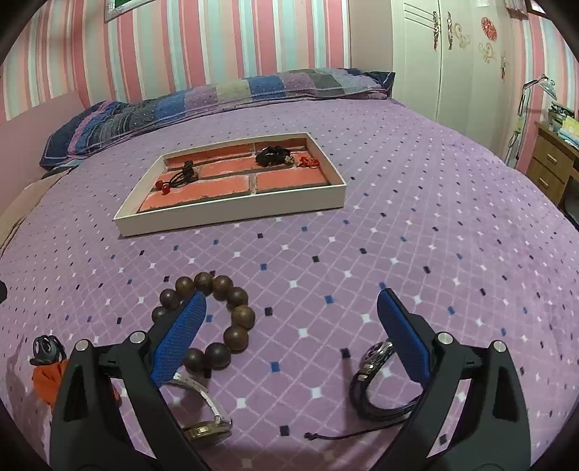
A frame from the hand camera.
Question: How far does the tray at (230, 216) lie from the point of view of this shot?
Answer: 278 millimetres

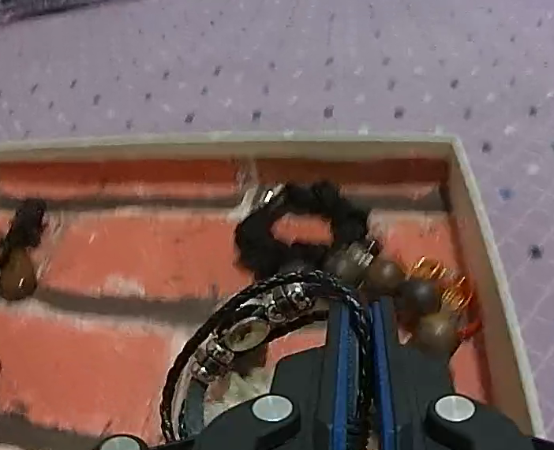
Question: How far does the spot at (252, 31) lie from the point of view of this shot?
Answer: 562 millimetres

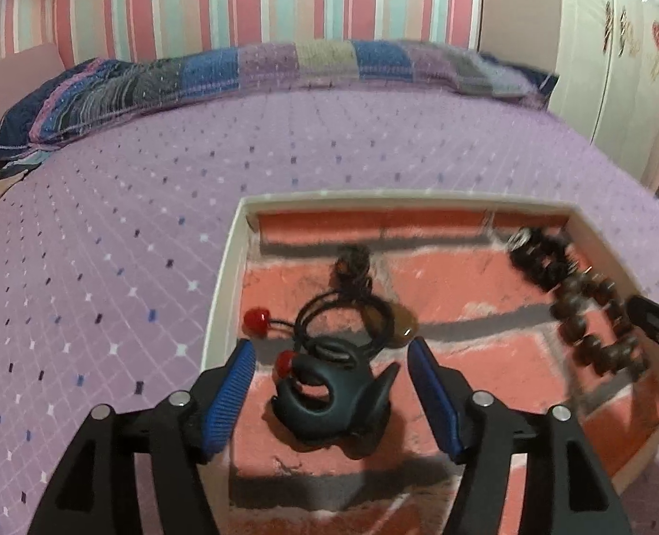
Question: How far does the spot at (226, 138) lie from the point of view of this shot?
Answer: 397 millimetres

